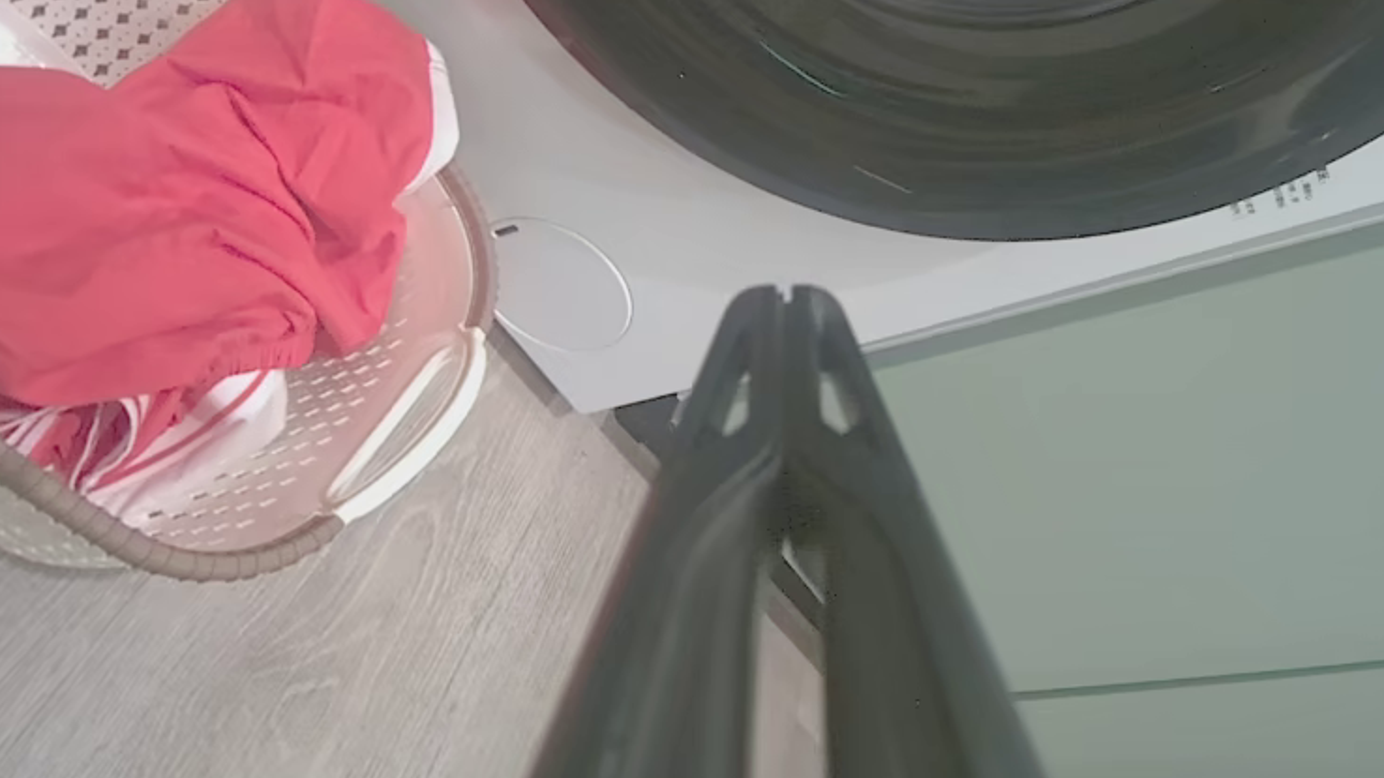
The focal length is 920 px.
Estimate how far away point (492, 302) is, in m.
0.48
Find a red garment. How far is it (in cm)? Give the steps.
Location: (100, 244)
Opposite edges: (66, 74), (132, 395)
Apparent span = √((132 - 66)² + (395 - 74)²) = 328 px
Physical span ≈ 14.0 cm
Depth = focal length × physical span / apparent span = 920 × 14.0 / 328 = 39.3 cm
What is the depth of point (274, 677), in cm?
48.6
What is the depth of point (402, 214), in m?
0.49
